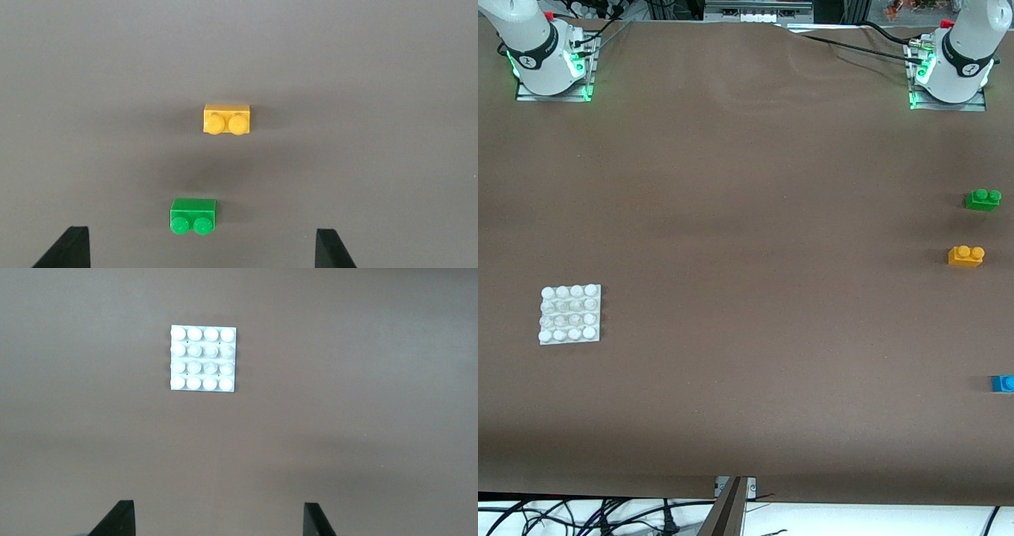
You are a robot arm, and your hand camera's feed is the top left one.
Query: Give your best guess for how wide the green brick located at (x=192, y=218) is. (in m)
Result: 0.062 m
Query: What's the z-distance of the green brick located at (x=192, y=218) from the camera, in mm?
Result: 534 mm
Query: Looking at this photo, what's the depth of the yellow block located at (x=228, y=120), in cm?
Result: 50.9 cm
